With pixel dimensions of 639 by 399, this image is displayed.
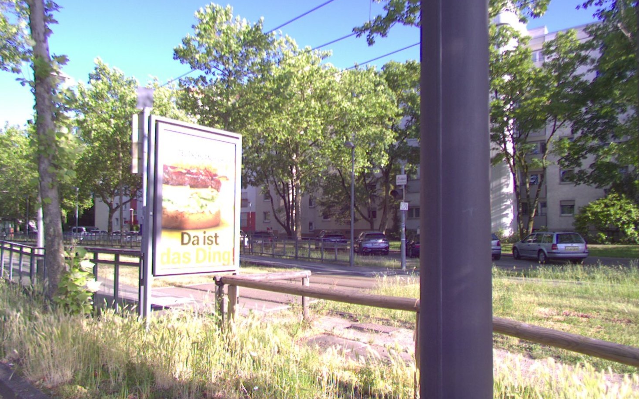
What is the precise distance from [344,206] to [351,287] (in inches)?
1413

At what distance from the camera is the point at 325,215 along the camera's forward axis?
46.5 m

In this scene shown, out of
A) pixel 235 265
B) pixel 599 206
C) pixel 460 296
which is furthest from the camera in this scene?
pixel 599 206

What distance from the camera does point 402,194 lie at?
47670 millimetres

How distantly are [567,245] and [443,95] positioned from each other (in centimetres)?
2031

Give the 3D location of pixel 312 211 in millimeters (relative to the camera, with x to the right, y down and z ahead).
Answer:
(-854, 1543, 53826)

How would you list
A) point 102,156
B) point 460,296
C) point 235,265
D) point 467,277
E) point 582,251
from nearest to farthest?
point 235,265 < point 460,296 < point 467,277 < point 582,251 < point 102,156

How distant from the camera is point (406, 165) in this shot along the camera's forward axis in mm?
42049

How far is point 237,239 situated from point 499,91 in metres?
4.66

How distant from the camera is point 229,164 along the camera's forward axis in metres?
6.13

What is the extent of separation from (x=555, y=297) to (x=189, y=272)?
7.46 m

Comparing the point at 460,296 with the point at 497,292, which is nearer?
the point at 460,296

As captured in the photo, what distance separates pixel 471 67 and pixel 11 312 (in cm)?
784

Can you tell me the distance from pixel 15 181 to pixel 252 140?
3551cm

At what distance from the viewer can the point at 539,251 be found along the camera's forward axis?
20.6 m

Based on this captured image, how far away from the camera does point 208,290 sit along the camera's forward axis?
9.77 metres

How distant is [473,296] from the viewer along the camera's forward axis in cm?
866

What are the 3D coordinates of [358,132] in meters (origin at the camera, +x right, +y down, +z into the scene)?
(2.58, -4.37, 29.65)

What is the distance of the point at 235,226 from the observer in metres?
6.11

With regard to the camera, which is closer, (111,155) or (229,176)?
(229,176)

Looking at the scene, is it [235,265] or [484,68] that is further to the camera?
[235,265]

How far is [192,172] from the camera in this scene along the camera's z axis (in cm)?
563

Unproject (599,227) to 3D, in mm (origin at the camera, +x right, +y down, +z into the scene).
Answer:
(21060, 2146, 33873)
